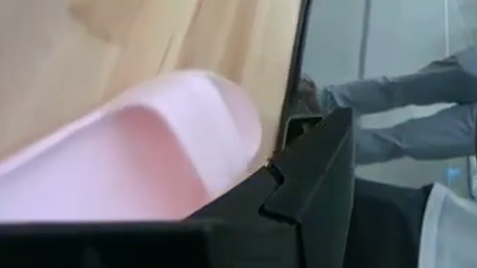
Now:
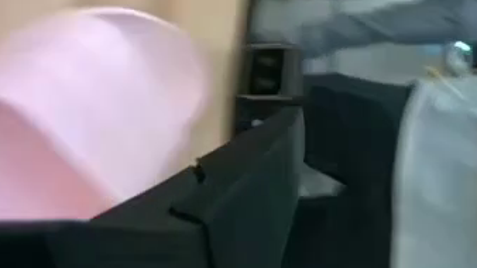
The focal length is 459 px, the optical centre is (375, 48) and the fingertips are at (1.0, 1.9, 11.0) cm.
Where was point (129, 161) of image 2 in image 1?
[217, 174]
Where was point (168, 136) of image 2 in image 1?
[240, 162]
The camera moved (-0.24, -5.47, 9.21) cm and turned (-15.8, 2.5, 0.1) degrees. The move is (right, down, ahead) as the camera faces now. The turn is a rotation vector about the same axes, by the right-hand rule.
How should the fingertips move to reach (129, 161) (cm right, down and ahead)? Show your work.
In image 1: (217, 174)
Lens distortion: small
With the camera's turn undone = (217, 174) rotated by (15.8, -2.5, -0.1) degrees = (200, 46)
Disparity in y = 46 - 161 = -115 px
Pixels from centre = 46 - 48 = -2 px
Depth = (focal length · move down - pixels from centre · move ahead) / disparity = (459 · (-5.47) - (-2) · 9.21) / (-115) = (-2510.73 - (-18.42)) / (-115) = -2492.31 / (-115) = 21.7 cm
Right of the camera ≈ -11.8 cm
Down from the camera ≈ 5.4 cm
Offset = (right, down, depth) - fingertips = (-11.8, 5.4, 21.7) - (1.0, 1.9, 11.0) = (-12.8, 3.5, 10.7) cm
Between the fingers? no
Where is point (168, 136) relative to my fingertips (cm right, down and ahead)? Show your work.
In image 1: (240, 162)
Lens distortion: small
With the camera's turn undone = (240, 162) rotated by (15.8, -2.5, -0.1) degrees = (222, 34)
Disparity in y = 34 - 136 = -102 px
Pixels from centre = 34 - 48 = -14 px
Depth = (focal length · move down - pixels from centre · move ahead) / disparity = (459 · (-5.47) - (-14) · 9.21) / (-102) = (-2510.73 - (-128.94)) / (-102) = -2381.79 / (-102) = 23.4 cm
Right of the camera = (x - centre x) · depth / focal length = (168 - 375) · 23.4 / 459 = -10.6 cm
Down from the camera = (y - centre y) · depth / focal length = (136 - 48) · 23.4 / 459 = 4.5 cm
Offset = (right, down, depth) - fingertips = (-10.6, 4.5, 23.4) - (1.0, 1.9, 11.0) = (-11.6, 2.6, 12.4) cm
Between the fingers? no
